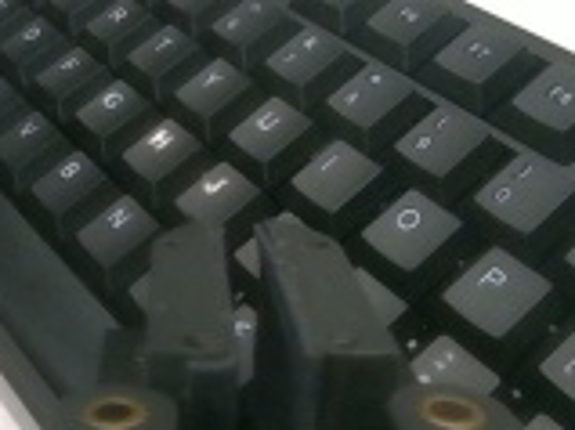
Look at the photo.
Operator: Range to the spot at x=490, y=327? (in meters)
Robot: Estimated at 0.134 m.
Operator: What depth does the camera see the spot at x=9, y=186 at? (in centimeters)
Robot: It's roughly 17.5 cm from the lens.
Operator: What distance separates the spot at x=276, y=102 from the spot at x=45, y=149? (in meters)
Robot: Looks like 0.053 m.
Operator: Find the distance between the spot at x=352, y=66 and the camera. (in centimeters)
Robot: The depth is 17.6 cm.
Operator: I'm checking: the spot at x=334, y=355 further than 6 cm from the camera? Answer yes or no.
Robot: Yes
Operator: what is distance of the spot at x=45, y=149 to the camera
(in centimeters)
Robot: 17.4 cm or so.
